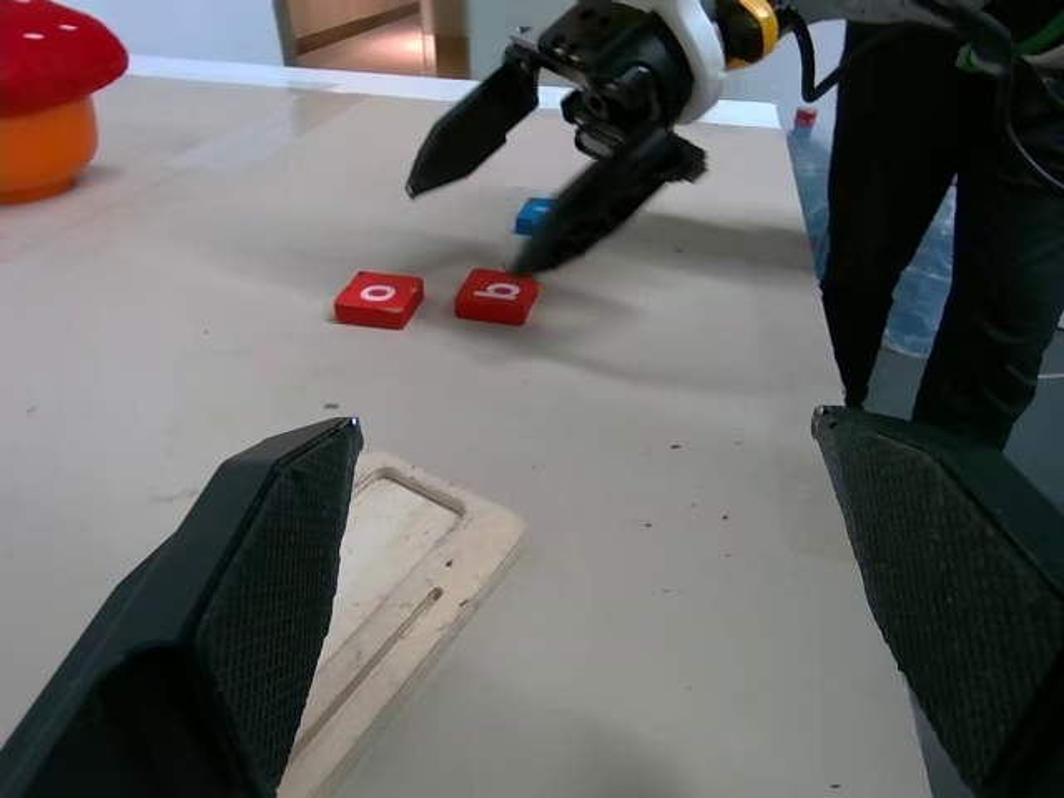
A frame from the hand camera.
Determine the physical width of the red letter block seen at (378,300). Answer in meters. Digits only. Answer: 0.034
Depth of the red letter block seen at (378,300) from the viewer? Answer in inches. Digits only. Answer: 11.0
